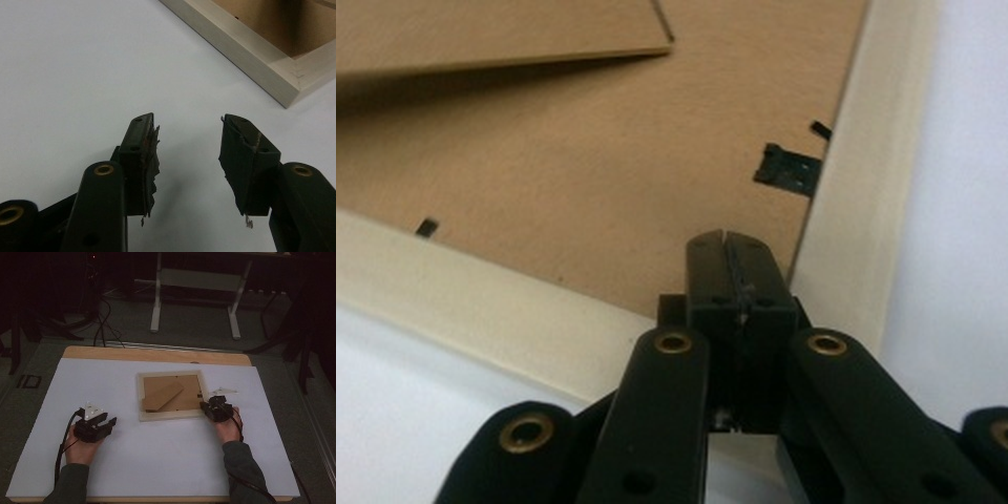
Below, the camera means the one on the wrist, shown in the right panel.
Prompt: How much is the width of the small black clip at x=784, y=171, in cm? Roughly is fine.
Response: 2

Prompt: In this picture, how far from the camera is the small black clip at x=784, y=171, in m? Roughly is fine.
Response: 0.14

